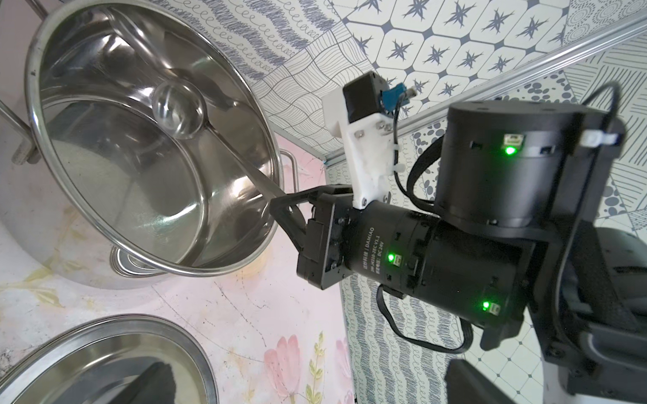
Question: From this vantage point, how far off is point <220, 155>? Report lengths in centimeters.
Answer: Point <220, 155> sits about 45 centimeters away.

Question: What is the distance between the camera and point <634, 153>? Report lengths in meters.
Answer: The depth is 0.59 meters.

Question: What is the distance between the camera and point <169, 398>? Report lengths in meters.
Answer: 0.09 meters.

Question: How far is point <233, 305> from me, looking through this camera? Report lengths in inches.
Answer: Around 18 inches.

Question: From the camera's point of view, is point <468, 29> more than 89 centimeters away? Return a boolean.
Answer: false

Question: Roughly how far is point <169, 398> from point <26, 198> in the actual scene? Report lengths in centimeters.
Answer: Approximately 33 centimeters.

